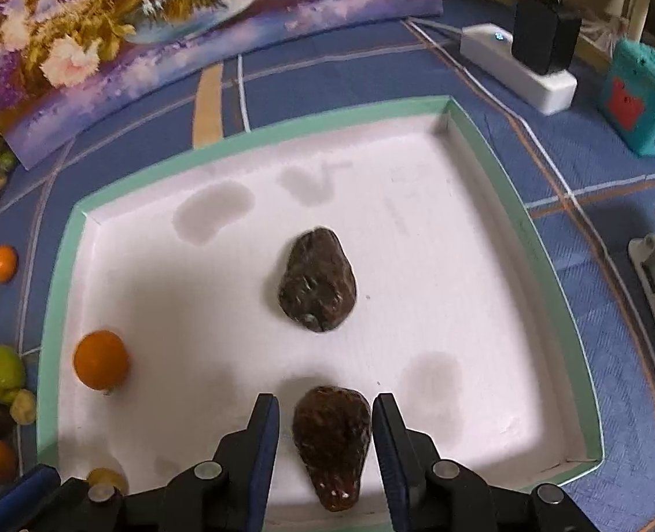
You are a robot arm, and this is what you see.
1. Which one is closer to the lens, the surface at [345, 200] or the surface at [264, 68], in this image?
The surface at [345, 200], it seems.
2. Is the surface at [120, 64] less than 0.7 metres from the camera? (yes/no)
yes
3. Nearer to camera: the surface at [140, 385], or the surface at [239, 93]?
Closer: the surface at [140, 385]
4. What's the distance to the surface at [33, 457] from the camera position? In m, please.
The depth is 0.164 metres.
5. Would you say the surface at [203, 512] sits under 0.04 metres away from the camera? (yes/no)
no
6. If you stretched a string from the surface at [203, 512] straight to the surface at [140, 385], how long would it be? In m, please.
My estimate is 0.149 metres.
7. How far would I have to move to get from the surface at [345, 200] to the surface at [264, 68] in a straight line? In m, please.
~0.206 metres
